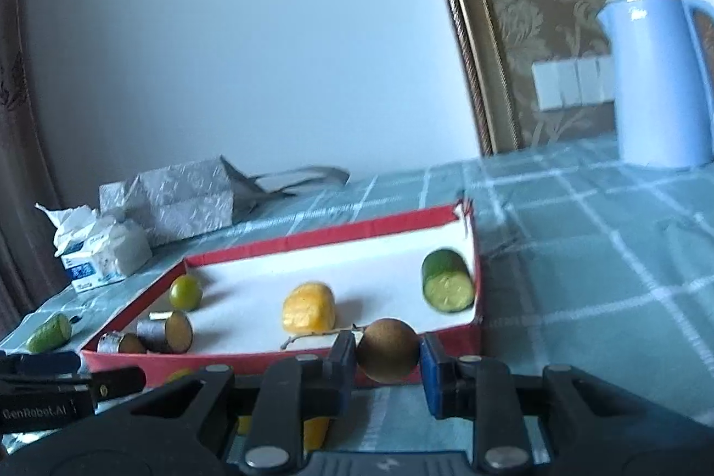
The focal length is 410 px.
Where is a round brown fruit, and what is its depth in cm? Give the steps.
Location: (387, 352)
Edge pixels: (376, 380), (402, 322)
Span in the image = sqrt((402 - 376)^2 + (380 - 322)^2) = 64 px
Actual span: about 2.1 cm
Depth = focal length * actual span / span in the image = 410 * 2.1 / 64 = 13.5 cm
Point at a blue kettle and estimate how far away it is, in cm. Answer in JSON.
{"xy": [668, 115], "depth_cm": 40.6}
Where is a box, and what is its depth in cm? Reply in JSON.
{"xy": [369, 263], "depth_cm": 37.1}
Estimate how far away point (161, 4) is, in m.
0.778
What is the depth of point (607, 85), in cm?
67.1
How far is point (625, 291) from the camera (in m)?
0.238
